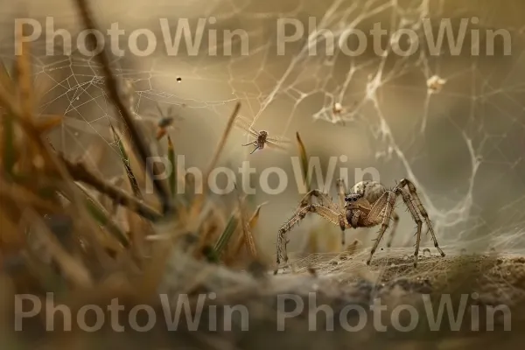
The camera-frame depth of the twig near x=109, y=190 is 5 in.
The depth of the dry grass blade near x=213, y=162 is 5 in.
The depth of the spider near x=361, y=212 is 7 in.
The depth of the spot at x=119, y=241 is 5 in.
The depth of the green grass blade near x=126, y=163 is 6 in.
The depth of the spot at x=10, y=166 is 5 in.
